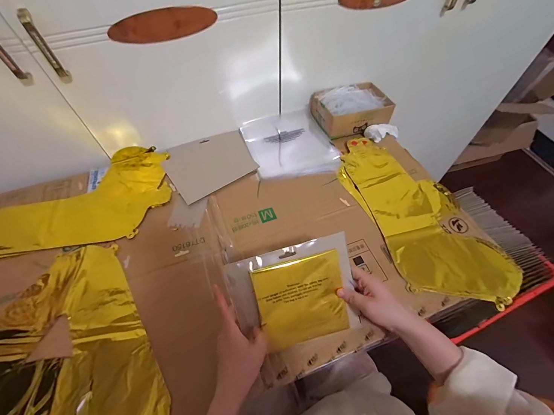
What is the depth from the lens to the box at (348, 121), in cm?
70.6
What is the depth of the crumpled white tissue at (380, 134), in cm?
70.0
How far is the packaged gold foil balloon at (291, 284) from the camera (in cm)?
41.3
